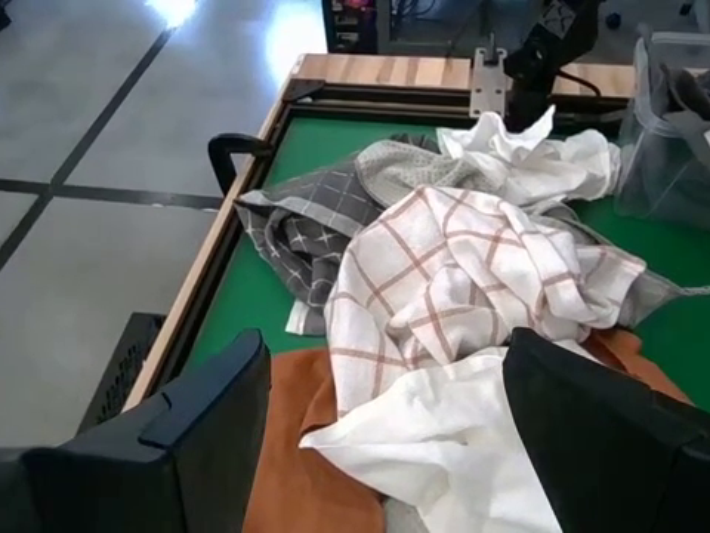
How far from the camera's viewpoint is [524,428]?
9.6 cm

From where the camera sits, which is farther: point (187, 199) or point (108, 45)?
point (108, 45)

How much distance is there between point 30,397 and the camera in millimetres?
1411

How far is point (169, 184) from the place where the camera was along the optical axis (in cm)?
194.0

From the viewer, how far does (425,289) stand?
18.06 inches

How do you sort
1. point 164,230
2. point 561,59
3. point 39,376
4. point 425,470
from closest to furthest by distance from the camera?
point 425,470 < point 561,59 < point 39,376 < point 164,230

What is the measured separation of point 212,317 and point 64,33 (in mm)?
3086

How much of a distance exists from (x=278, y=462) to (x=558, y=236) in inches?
12.72

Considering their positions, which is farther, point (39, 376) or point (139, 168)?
point (139, 168)

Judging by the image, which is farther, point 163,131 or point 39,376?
point 163,131

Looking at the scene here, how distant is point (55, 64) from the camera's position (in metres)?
2.581

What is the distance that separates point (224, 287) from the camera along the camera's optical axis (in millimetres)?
578

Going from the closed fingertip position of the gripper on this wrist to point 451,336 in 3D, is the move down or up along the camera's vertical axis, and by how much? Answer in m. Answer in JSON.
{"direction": "down", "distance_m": 0.042}

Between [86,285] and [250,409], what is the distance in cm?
182.3

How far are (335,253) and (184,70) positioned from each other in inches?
91.18

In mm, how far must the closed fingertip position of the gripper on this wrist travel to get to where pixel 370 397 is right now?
331

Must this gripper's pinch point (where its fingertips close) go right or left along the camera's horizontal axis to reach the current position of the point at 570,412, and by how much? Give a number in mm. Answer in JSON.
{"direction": "right", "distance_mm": 29}

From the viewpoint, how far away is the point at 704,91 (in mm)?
501

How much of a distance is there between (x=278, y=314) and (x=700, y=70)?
0.590 meters

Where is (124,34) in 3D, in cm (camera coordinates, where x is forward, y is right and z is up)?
(272.7, -133.5, 134.2)

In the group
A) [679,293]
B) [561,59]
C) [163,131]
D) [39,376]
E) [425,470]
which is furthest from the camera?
[163,131]

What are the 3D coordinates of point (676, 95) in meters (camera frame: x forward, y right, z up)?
(0.506, 0.335, 0.178)

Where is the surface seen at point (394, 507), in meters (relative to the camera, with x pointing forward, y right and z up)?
(0.415, 0.034, -0.210)

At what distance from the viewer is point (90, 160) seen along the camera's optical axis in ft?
6.764

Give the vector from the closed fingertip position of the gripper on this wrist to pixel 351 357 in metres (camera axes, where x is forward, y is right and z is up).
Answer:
(0.325, -0.011, -0.063)

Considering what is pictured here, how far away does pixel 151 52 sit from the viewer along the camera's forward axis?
2582 millimetres

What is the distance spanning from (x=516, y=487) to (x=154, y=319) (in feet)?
2.191
